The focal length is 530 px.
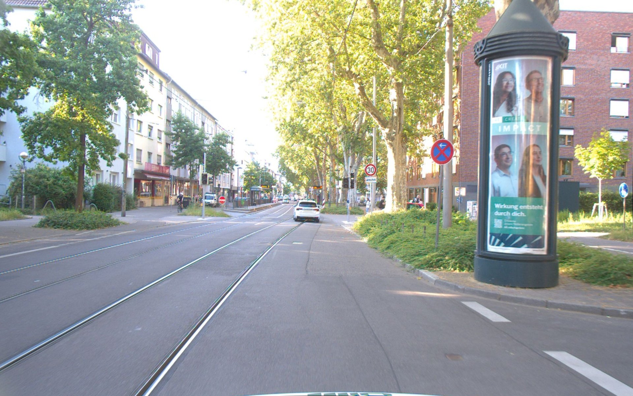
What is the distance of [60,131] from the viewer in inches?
951

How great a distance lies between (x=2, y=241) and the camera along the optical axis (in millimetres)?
18474

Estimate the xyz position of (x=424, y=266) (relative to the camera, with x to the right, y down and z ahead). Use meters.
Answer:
(2.34, 1.56, 12.16)

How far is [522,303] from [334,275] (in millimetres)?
3842

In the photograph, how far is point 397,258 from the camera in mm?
14511

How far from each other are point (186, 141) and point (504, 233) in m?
53.0

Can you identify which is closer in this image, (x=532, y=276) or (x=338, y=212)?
(x=532, y=276)

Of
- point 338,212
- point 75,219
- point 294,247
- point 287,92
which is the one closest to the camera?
point 294,247

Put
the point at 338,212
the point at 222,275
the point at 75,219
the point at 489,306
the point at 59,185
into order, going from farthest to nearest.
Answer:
the point at 338,212 > the point at 59,185 > the point at 75,219 > the point at 222,275 > the point at 489,306

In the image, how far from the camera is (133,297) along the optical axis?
817 centimetres

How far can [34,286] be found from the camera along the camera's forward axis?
29.2 feet

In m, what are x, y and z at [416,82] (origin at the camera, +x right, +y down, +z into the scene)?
(4.81, -5.44, 27.11)

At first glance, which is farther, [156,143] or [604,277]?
[156,143]

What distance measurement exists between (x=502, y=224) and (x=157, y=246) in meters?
10.6

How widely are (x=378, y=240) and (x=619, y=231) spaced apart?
11.2 m

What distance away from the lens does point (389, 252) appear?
15.7 m

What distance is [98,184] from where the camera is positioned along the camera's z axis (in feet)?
134

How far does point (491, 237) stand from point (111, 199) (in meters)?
36.8

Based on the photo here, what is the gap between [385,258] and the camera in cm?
1502

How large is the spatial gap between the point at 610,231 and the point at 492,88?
16290 mm

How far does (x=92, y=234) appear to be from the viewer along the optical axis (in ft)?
71.0

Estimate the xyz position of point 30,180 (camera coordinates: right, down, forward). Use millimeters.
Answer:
(-19051, -875, 34842)
